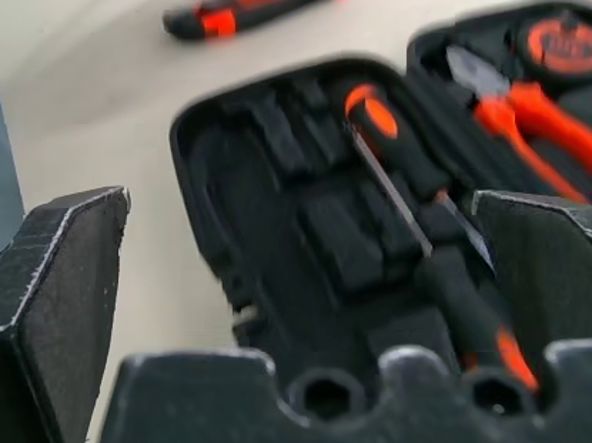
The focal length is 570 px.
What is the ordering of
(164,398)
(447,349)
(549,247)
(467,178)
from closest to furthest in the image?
(164,398), (549,247), (447,349), (467,178)

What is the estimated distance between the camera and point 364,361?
0.236 meters

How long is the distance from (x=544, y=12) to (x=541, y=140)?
10.9cm

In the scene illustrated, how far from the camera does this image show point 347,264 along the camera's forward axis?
256 mm

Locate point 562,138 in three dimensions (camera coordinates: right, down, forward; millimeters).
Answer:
(136, -43, 295)

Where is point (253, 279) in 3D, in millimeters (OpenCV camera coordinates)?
(-18, 25, 247)

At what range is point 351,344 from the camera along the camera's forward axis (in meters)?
0.242

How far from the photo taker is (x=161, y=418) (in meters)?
0.047

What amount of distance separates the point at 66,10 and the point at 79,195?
38.3 centimetres

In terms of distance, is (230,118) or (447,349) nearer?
(447,349)

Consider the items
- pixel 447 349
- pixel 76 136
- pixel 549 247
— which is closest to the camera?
pixel 549 247

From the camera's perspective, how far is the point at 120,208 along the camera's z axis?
0.100m

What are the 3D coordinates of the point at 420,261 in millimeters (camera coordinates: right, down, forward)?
(56, 17, 262)

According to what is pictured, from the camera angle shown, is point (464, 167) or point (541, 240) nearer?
point (541, 240)

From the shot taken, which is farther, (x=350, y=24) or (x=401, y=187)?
(x=350, y=24)

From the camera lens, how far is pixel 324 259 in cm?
26.3

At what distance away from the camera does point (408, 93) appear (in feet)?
1.033

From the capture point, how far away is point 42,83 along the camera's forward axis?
0.361 meters

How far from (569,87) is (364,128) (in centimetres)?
11.9

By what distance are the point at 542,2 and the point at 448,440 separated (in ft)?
1.231

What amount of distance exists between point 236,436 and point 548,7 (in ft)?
1.254

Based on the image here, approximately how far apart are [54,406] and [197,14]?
1.162 feet

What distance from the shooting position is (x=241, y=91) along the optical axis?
31.3cm
